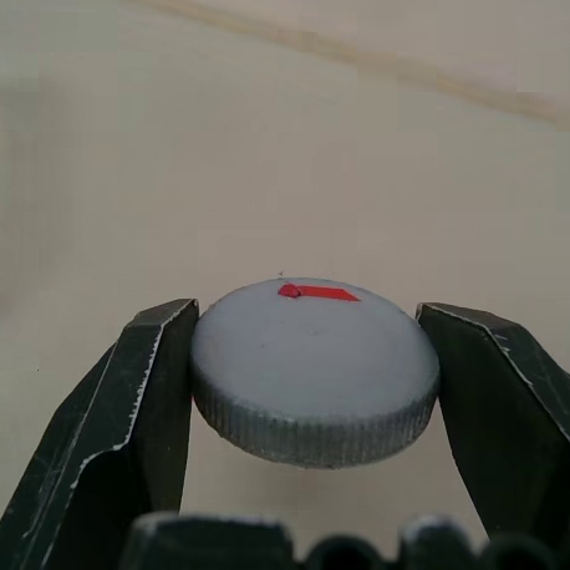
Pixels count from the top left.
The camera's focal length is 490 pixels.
Q1. What's the round flat grey lid at pixel (313,369)'s width in metres?
A1. I'd estimate 0.042 m.

